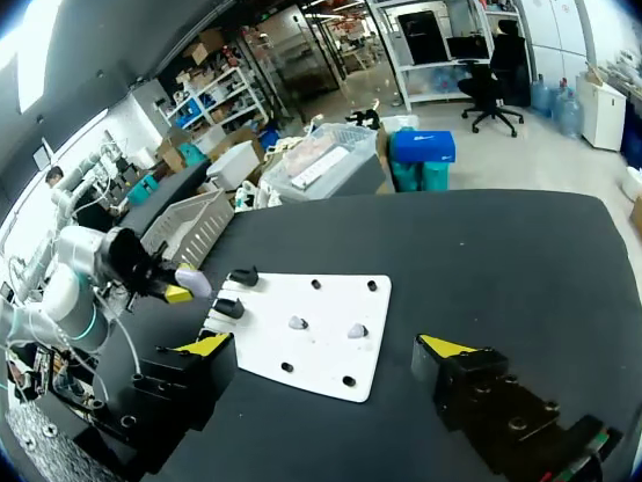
How far does the camera sit from the basket at column 194, row 227, in centimeters?
Answer: 50.6 cm.
Measure the straight-line distance from pixel column 238, row 218 to the board at column 309, row 341. In centimeters, please.
Answer: 41.7 cm.
what depth is the board at column 309, row 341 at
In centimeters, please.
Answer: 28.1 cm.
What's the distance to pixel column 338, row 393 from the camera position, in centimeters?
Answer: 22.2 cm.
Is it pixel column 327, row 95 or pixel column 135, row 209 that's farther from the camera?
Answer: Pixel column 327, row 95.
Judging from the image, how far is pixel column 327, row 95 from the basket at column 194, row 227, in centimeters?
Answer: 491.0 cm.
